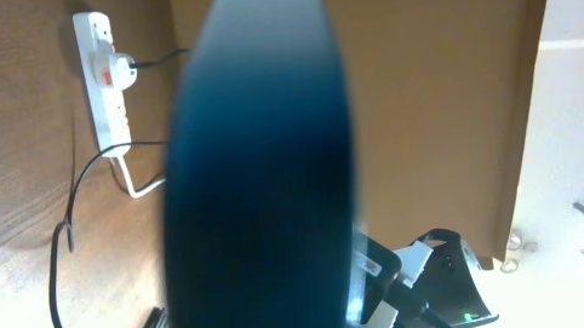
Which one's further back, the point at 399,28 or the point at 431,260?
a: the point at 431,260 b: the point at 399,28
b
